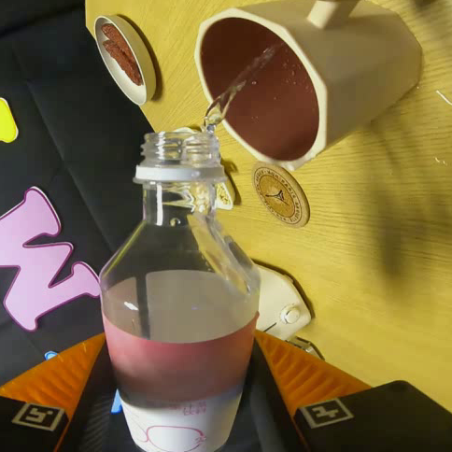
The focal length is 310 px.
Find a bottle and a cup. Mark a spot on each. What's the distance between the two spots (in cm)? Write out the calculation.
Bottle: at (178, 274), depth ≈ 9.9 cm
Cup: at (340, 70), depth ≈ 9.3 cm
Difference in the image plane ≈ 10.4 cm
Depth difference = 9.9 - 9.3 = 0.6 cm
Total distance = sqrt(difference in the image plane^2 + depth difference^2) = sqrt(10.4^2 + 0.6^2) = 10.4 cm
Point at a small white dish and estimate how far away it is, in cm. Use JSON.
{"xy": [133, 37], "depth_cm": 40.8}
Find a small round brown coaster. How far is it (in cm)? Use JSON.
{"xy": [277, 190], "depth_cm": 37.2}
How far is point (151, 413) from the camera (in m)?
0.104
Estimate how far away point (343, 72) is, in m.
0.094
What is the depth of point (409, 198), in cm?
18.8
